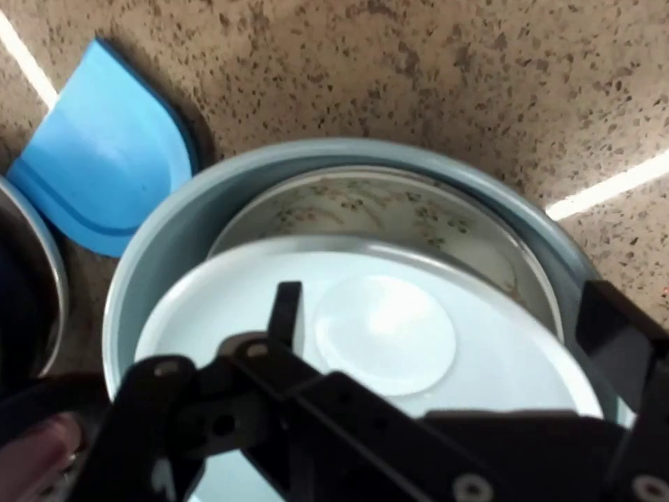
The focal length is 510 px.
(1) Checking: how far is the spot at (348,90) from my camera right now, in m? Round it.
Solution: ~0.27 m
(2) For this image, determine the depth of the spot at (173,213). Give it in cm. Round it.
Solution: ~21 cm
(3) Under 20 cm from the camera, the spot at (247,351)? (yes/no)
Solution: yes
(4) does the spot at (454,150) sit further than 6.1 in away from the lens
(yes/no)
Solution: yes
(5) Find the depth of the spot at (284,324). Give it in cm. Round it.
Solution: ~13 cm
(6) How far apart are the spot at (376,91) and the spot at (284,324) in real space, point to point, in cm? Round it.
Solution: ~17 cm
